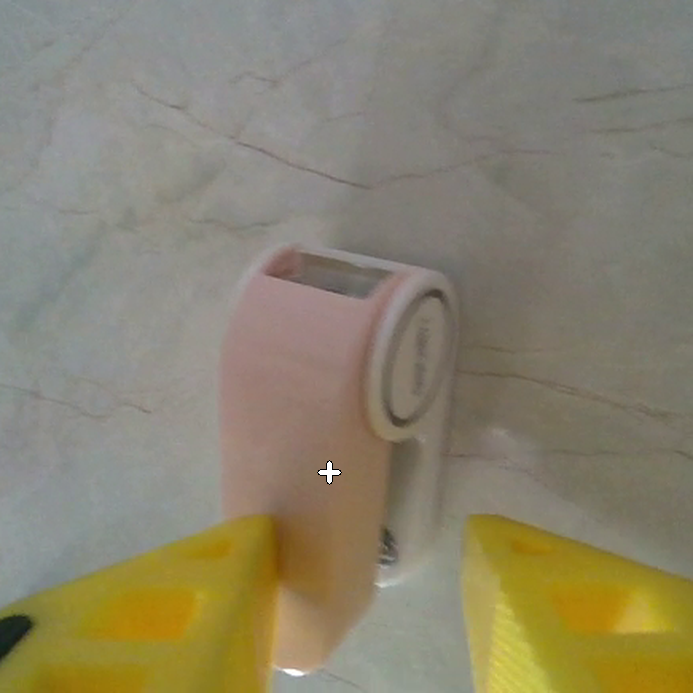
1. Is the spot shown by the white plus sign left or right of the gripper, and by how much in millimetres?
6 mm to the left
